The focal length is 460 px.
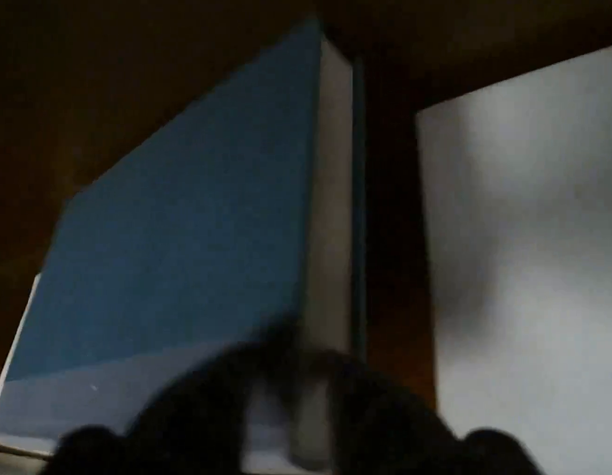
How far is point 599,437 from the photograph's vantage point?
125 millimetres

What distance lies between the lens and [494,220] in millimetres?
170

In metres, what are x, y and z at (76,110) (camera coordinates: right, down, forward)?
(-0.125, -0.070, 0.236)

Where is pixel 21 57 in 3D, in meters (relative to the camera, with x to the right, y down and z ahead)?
(-0.137, -0.087, 0.201)

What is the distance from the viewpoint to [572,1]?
163 millimetres

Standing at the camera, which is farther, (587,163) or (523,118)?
(523,118)

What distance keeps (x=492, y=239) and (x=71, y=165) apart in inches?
10.20

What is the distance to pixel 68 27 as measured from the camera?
18.5 centimetres

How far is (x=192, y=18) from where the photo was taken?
0.181 metres

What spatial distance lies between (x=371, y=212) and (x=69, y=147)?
0.619 ft

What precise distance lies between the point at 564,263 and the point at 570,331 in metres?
0.023

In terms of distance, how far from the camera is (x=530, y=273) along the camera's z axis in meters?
0.156

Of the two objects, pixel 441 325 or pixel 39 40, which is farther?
pixel 39 40

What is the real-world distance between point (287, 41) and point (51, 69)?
0.390 feet

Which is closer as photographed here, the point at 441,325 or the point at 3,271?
the point at 441,325

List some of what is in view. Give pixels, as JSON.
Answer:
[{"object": "blue hardcover book", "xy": [177, 251]}]

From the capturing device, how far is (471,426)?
0.483 feet

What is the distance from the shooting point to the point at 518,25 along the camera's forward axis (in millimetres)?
177
